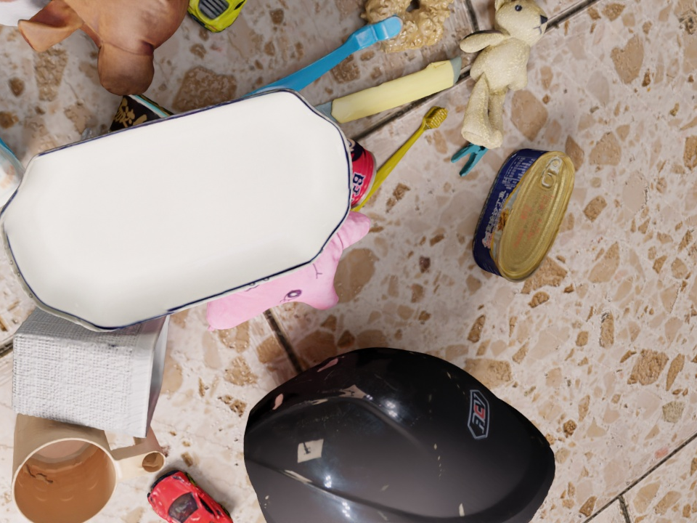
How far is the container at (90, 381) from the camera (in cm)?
56.9
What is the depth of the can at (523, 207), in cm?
73.9
